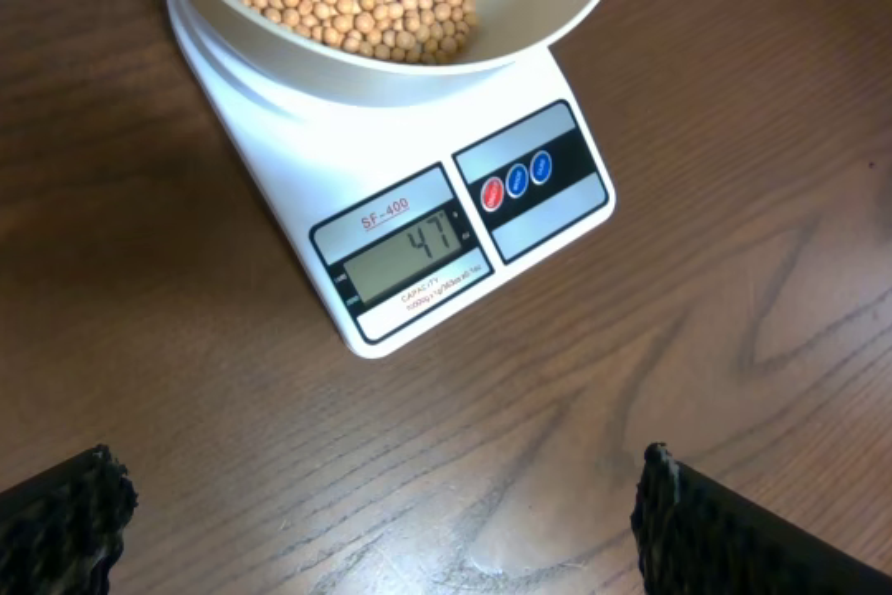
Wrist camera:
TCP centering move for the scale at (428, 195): 1.8 centimetres right, 1.0 centimetres up.
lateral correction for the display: 1.7 centimetres right.
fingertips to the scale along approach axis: 15.7 centimetres.
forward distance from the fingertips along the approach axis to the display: 14.7 centimetres.
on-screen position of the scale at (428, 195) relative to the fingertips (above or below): Above.
